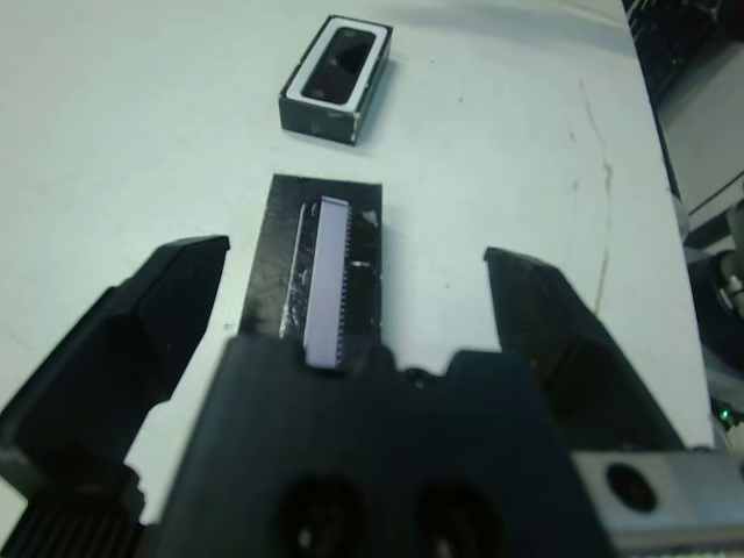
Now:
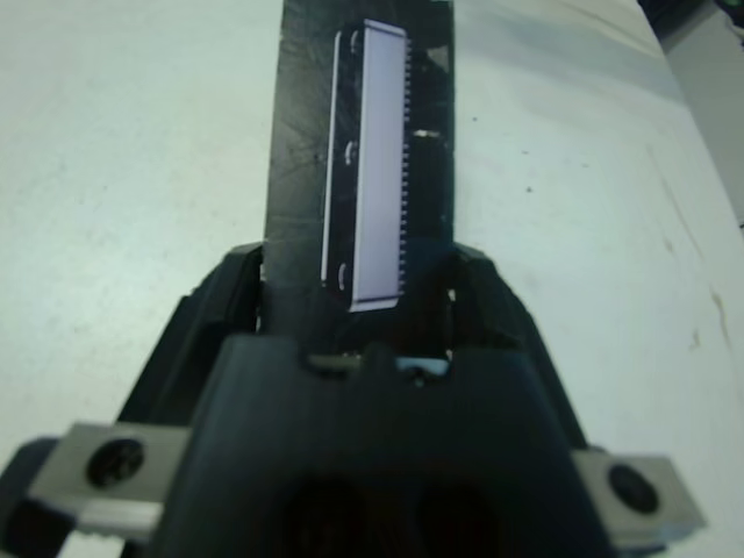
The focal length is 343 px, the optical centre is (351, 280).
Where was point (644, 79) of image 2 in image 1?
[602, 41]
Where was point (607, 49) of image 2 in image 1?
[571, 22]
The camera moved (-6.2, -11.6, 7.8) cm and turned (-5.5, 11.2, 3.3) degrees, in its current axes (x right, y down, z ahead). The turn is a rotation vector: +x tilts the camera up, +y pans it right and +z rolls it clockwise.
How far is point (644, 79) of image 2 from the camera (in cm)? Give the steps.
Same point in image 1: (602, 41)
Lens distortion: small
Corrected for the turn = (602, 41) rotated by (5.5, -11.2, -3.3) degrees = (511, 8)
Shift in x = 511 − 644 = -133 px
Pixels from centre = 511 − 351 = 160 px
Depth = (focal length × move right − pixels from centre × move ahead) / shift = (343 × (-6.2) − 160 × 7.8) / (-133) = (-2126.6 − 1248) / (-133) = -3374.6 / (-133) = 25.4 cm
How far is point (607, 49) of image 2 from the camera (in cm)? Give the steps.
Same point in image 1: (571, 22)
Lens distortion: small
Corrected for the turn = (571, 22) rotated by (5.5, -11.2, -3.3) degrees = (484, -15)
Shift in x = 484 − 607 = -123 px
Pixels from centre = 484 − 351 = 133 px
Depth = (focal length × move right − pixels from centre × move ahead) / shift = (343 × (-6.2) − 133 × 7.8) / (-123) = (-2126.6 − 1037.4) / (-123) = -3164 / (-123) = 25.7 cm
